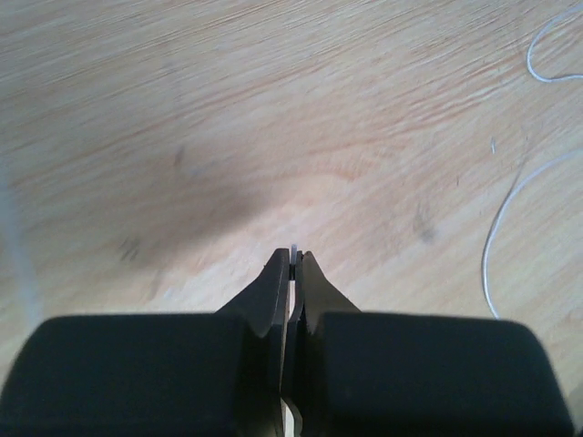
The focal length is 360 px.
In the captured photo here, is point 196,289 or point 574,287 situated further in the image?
point 574,287

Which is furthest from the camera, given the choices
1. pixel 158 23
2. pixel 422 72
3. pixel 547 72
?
pixel 547 72

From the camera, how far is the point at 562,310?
26.1 centimetres

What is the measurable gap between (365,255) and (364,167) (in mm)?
47

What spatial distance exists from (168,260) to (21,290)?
0.179 feet

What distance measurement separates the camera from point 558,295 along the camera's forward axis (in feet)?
0.843

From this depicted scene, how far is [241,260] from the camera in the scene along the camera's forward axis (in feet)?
0.537

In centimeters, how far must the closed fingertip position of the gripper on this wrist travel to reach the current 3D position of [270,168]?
4.1

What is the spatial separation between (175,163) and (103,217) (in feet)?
0.116

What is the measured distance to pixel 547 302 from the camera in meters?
0.253

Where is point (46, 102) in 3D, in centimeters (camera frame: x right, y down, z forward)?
(-8.8, -4.1, 12.7)

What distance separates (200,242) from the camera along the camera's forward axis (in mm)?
155

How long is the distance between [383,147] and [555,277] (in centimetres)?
17.9

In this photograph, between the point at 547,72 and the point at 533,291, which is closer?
the point at 547,72

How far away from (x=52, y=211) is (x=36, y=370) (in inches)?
4.88

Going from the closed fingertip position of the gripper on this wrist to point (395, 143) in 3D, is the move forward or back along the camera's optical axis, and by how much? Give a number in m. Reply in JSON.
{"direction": "forward", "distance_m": 0.034}

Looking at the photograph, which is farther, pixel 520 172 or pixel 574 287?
pixel 574 287

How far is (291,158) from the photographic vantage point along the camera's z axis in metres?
0.164

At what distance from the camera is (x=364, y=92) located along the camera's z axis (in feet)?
0.566

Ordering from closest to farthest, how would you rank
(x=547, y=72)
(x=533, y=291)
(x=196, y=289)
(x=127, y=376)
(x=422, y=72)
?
(x=127, y=376), (x=196, y=289), (x=422, y=72), (x=547, y=72), (x=533, y=291)

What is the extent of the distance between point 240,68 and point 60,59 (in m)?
0.066

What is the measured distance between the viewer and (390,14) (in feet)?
0.560

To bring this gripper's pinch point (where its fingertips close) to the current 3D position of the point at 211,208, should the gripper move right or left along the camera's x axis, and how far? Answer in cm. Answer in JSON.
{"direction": "left", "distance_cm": 2.8}

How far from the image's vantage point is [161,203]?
14.7 centimetres

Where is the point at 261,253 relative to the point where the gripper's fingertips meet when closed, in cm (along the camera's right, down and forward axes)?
(-0.7, 0.0, 1.7)

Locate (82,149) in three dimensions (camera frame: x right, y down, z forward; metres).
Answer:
(-0.079, -0.025, 0.133)

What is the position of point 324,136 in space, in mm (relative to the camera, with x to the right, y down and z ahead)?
(16, -38, 169)
